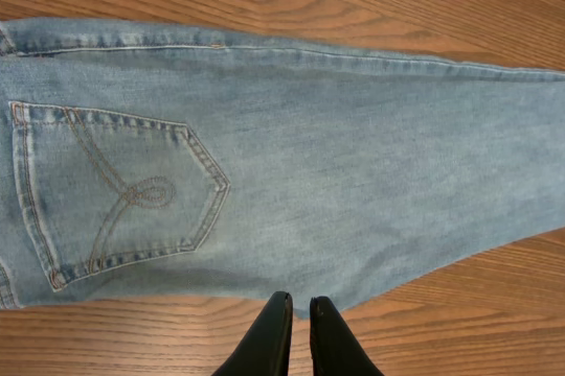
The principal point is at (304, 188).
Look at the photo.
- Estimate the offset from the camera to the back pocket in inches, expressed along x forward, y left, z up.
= (11.2, 6.0, 0.2)
